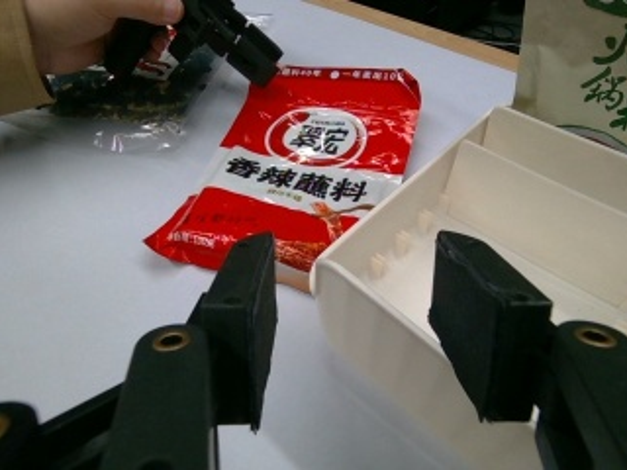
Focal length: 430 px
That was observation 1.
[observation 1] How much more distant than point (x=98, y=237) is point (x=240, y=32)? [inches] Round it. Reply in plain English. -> 3 inches more distance.
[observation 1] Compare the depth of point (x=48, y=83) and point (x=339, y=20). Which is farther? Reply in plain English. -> It's point (x=339, y=20).
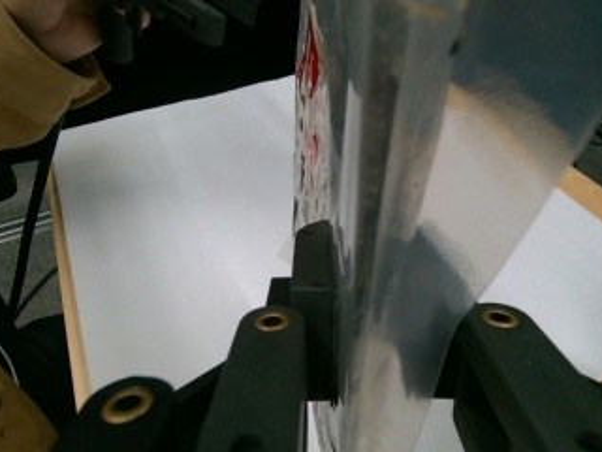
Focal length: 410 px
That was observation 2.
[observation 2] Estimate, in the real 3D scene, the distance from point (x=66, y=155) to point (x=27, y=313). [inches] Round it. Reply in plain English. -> They're about 34 inches apart.
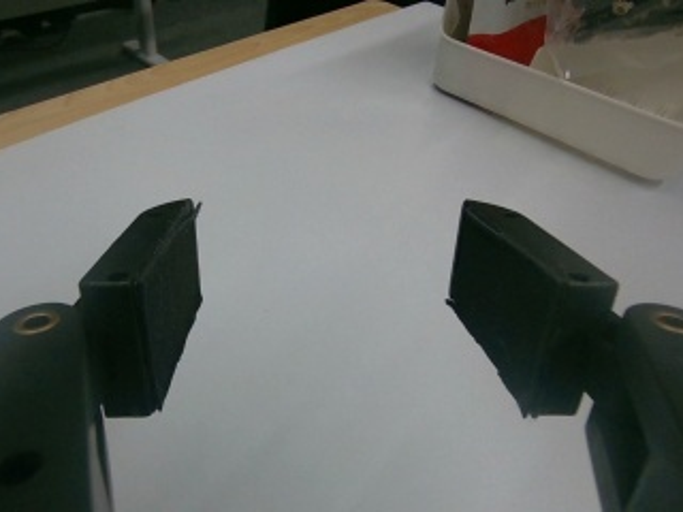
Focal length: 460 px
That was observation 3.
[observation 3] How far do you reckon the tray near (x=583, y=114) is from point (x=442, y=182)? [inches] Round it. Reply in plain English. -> They're about 5 inches apart.
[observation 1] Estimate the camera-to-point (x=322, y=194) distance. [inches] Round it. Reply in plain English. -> Depth: 12 inches.
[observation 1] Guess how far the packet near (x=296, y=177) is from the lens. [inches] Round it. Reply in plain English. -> I'd estimate 13 inches.
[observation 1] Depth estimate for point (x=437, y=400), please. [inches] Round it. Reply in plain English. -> 6 inches from the camera.
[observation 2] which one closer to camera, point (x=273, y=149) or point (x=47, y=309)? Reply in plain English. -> Point (x=273, y=149), I think.
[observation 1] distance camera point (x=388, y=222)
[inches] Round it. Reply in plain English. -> Point (x=388, y=222) sits about 10 inches away.
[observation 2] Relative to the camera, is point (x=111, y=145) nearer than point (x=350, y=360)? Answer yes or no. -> No
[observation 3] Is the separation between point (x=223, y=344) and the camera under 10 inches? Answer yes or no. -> Yes
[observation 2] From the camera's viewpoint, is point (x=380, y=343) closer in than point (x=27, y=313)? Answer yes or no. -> Yes
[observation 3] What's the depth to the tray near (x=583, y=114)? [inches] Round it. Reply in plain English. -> About 15 inches.
